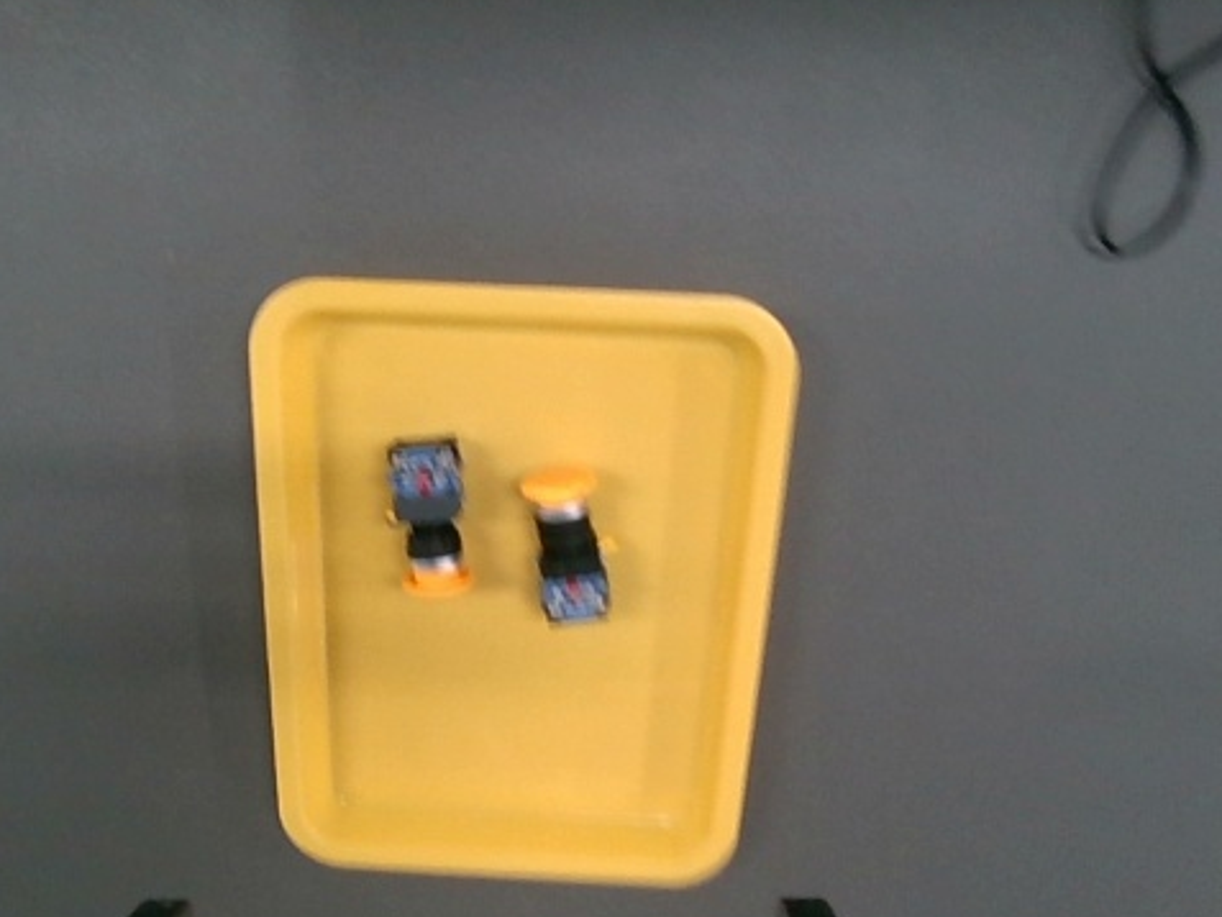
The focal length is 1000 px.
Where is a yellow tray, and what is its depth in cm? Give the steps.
Location: (464, 736)
Endpoints: (264, 570), (768, 594)
Span in the image = sqrt((768 - 264)^2 + (594 - 570)^2) = 505 px
Actual span: about 26.7 cm
Distance = focal length * actual span / span in the image = 1000 * 26.7 / 505 = 52.9 cm
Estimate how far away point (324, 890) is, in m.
0.631
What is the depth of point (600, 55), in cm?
45.9
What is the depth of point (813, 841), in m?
0.604
